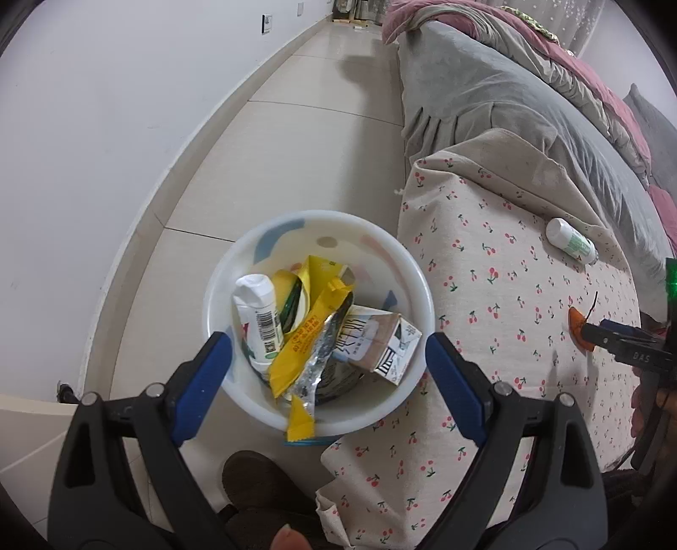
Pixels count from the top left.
In camera coordinates, point [372, 467] has a depth of 19 cm.
Taking depth into account, point [257, 390] and point [372, 467] are 13 cm apart.
Of point [469, 448] and point [243, 127], the one sitting further away is point [243, 127].
From the lens, point [444, 290] is about 21 cm away.
The distance between the lens and point [370, 196] is 65 cm.
The vector from point [243, 127] to point [370, 196] has a length of 47 cm.
